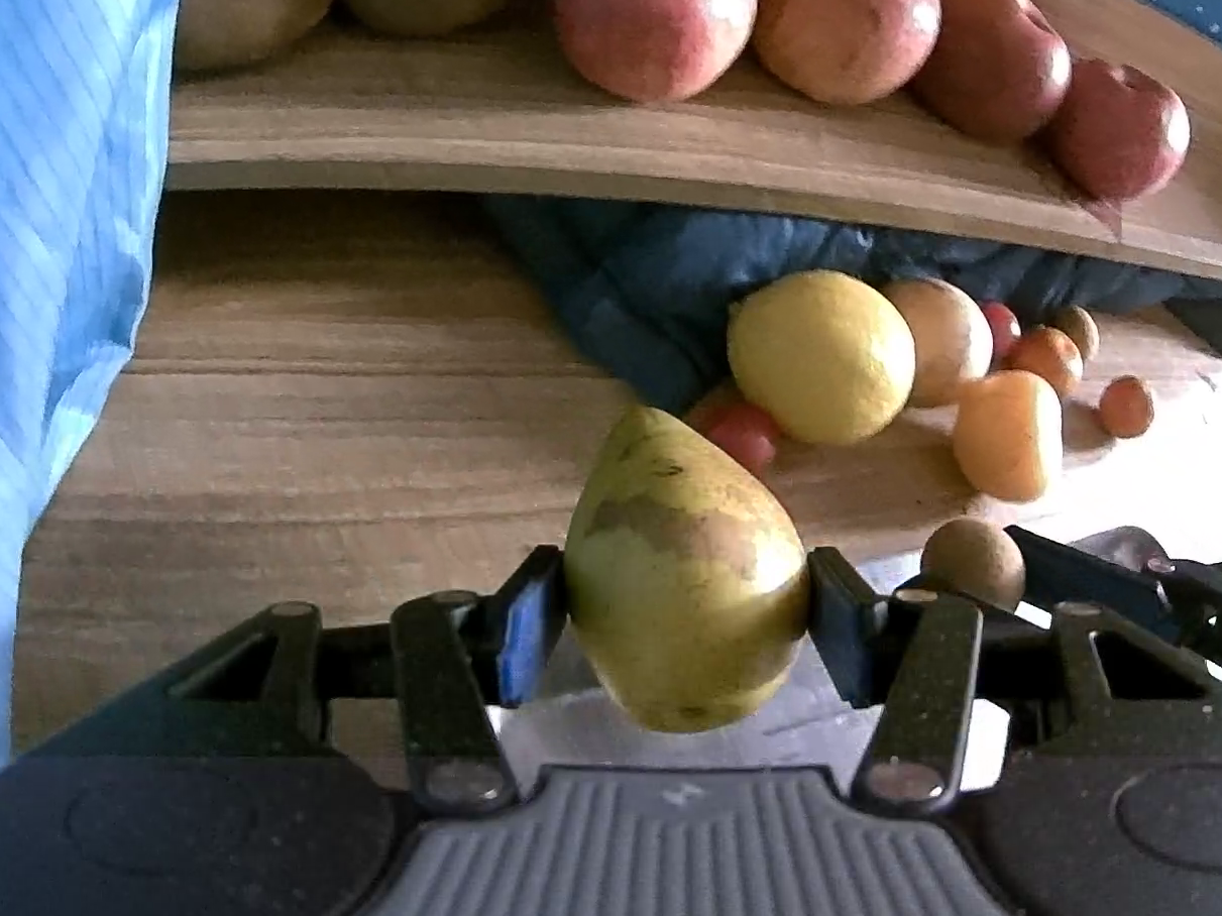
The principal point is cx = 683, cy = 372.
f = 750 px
Compute the position of the brown ball relative to the camera in centimeters. Axis convention: x right, y down, z forward. [6.6, 4.1, 15.9]
Taking the camera as the origin, where is the yellow-green pear? Express it as x, y, z in centimeters along x right, y down, z forward. [0.0, 3.2, 12.3]
